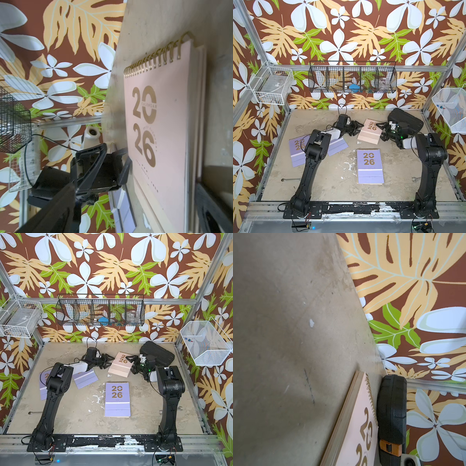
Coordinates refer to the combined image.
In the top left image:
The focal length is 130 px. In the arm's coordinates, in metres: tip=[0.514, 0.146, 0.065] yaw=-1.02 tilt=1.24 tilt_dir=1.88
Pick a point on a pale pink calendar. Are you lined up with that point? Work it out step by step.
Pale pink calendar: pixel (160, 130)
Spot straight below the gripper: (178, 178)
Gap right in the image ≈ -0.028 m
Gap up in the image ≈ 0.029 m
Image right, in the arm's axes = (cos(yaw), sin(yaw)) = (cos(-1.02), sin(-1.02)) = (0.523, -0.852)
Image up, in the arm's axes = (-sin(yaw), cos(yaw)) = (0.852, 0.523)
Move = gap right * image right + gap up * image up = -0.028 * (0.523, -0.852) + 0.029 * (0.852, 0.523) = (0.010, 0.039) m
New position = tip + move = (0.514, 0.146) + (0.010, 0.039) = (0.524, 0.185) m
Length of the move = sqrt(0.010^2 + 0.039^2) = 0.040 m
Lined up (within 0.02 m)? 0.040 >= 0.02, so no
